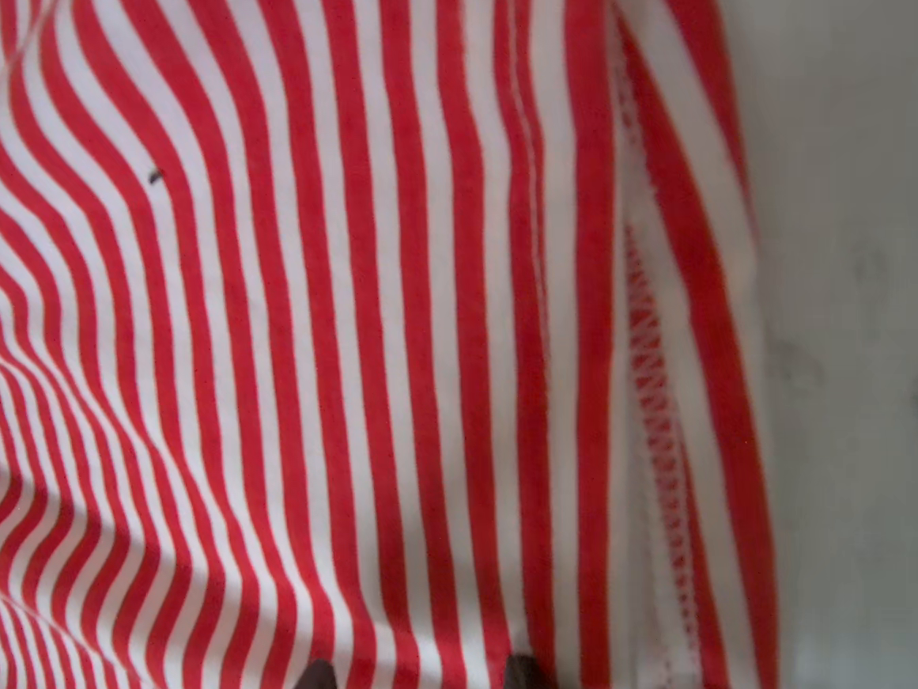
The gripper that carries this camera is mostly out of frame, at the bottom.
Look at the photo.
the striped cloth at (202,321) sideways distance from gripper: 4 cm to the left.
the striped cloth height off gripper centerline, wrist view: 5 cm up.
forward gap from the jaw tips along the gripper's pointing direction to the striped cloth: 3 cm.
